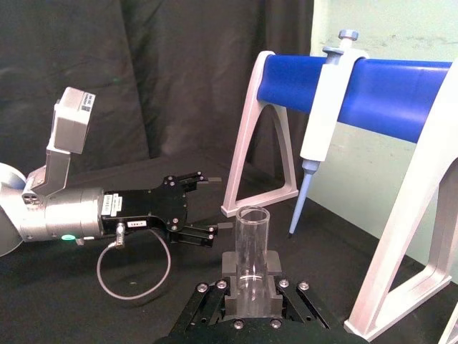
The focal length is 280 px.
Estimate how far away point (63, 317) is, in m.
0.332
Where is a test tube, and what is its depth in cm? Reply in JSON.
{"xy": [256, 277], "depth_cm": 14.5}
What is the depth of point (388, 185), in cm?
72.5
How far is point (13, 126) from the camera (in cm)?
59.0
